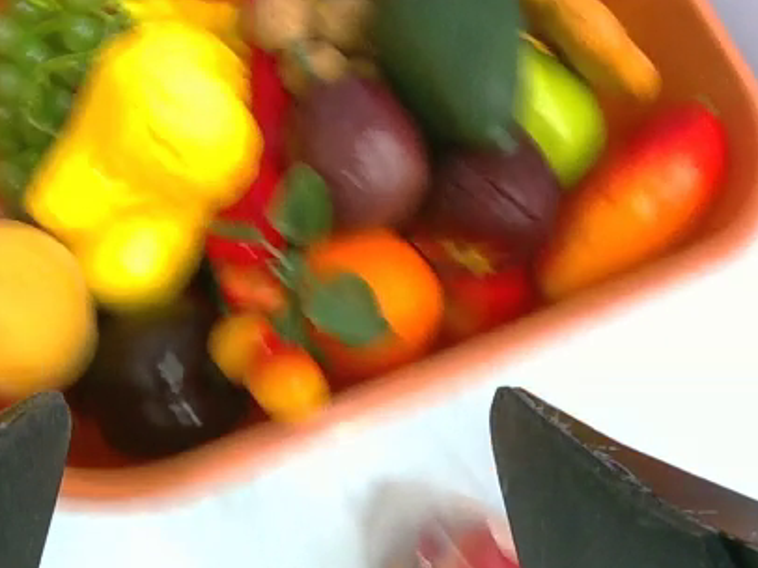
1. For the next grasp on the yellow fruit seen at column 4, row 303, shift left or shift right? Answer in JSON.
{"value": "left"}
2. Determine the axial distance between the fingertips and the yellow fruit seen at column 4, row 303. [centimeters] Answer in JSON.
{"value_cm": 7.1}
